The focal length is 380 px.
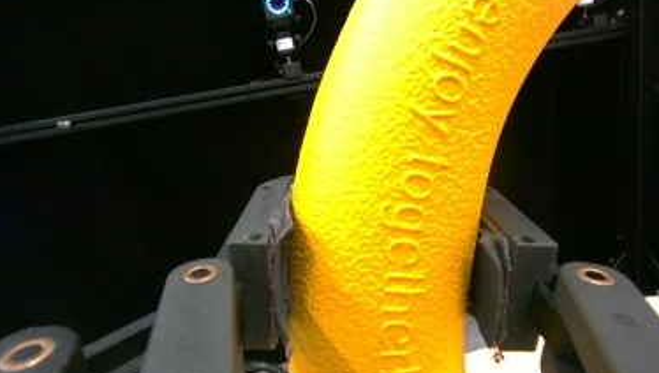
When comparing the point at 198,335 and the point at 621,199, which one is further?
the point at 621,199

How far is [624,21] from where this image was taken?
1.084m

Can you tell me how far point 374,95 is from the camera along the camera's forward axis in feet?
0.239

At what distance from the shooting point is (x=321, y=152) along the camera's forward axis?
79 mm

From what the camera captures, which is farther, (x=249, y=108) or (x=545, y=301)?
(x=249, y=108)

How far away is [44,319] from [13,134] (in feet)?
1.599

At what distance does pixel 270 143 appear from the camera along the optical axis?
104.7 cm

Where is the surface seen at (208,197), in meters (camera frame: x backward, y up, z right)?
(-1.047, -0.031, -0.326)

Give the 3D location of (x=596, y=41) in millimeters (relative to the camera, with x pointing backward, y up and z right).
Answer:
(-1068, 418, 767)

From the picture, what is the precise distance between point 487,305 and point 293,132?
0.997m

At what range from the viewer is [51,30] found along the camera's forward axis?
0.890 m

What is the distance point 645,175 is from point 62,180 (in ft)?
5.470

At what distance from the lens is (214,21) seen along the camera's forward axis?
96.4 cm

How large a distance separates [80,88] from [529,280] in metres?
1.091

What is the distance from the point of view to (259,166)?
1056 mm

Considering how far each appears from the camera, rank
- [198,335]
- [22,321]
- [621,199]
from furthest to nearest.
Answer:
[621,199], [22,321], [198,335]

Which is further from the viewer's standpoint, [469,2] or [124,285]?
[124,285]

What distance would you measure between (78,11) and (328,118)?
3.521 feet

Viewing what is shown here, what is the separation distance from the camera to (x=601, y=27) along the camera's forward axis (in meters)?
1.073

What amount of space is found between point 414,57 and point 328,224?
0.036 metres

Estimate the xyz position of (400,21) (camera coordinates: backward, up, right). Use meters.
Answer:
(-0.070, 0.030, 0.013)

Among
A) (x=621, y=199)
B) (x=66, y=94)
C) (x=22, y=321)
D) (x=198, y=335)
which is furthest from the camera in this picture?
(x=621, y=199)

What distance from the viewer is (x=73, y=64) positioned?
91.3cm
